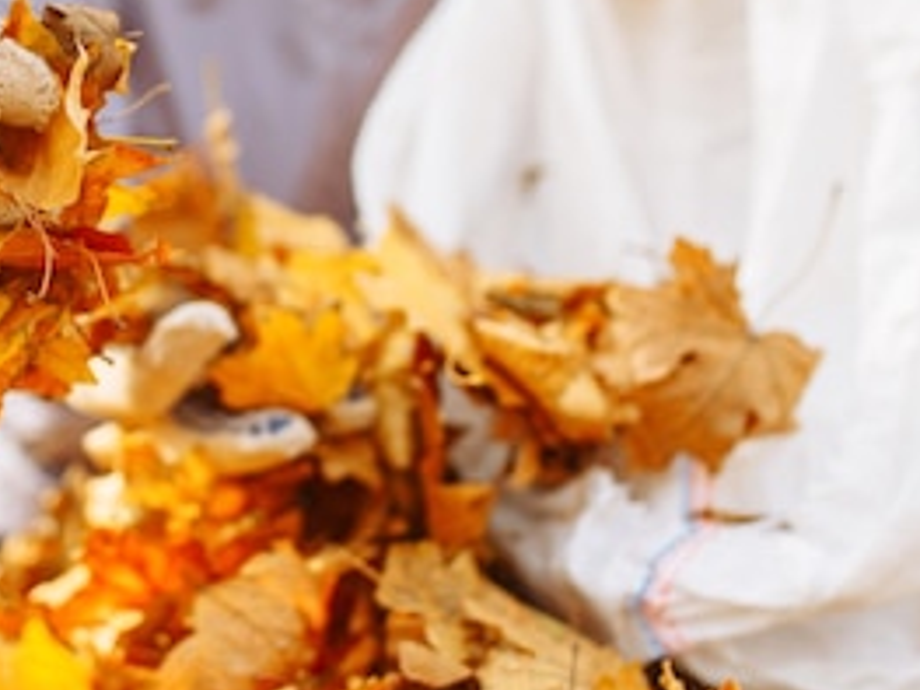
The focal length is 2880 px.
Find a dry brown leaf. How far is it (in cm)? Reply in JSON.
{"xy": [697, 366], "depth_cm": 103.2}
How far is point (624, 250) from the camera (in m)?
1.164
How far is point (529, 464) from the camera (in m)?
1.067
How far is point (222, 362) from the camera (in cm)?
107.5
